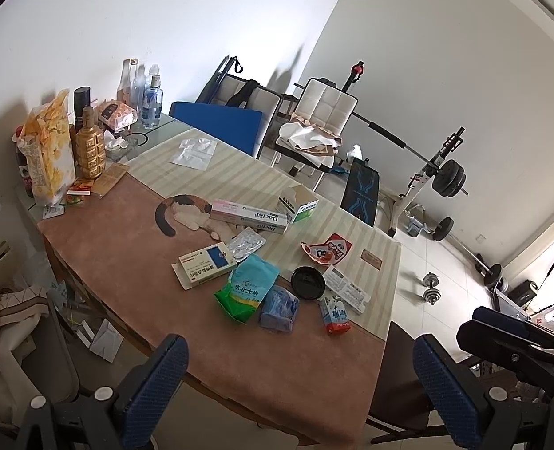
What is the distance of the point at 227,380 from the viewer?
1.491ft

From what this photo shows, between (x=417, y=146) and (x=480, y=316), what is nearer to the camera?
(x=480, y=316)

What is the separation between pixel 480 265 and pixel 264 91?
3.161 m

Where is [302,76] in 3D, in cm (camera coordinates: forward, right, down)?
(242.8, 22.9, -149.2)

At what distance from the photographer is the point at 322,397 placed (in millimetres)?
480

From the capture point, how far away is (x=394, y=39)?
5.930ft

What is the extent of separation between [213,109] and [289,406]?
1.273 m

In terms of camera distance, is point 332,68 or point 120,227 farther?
point 332,68

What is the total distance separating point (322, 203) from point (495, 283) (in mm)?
2941

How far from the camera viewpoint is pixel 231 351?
0.499 meters

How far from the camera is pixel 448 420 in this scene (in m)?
0.063

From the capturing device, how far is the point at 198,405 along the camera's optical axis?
97.0 centimetres

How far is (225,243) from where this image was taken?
26.92 inches

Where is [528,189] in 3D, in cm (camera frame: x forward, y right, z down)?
(191.1, 259.2, -46.9)

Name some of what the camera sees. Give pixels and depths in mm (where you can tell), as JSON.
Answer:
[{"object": "chip bag", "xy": [48, 150]}, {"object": "gold bottle", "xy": [90, 148], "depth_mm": 600}]

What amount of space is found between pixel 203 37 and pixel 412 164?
2.278 meters

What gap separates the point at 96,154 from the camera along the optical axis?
63.3cm

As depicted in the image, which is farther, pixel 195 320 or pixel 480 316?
pixel 195 320
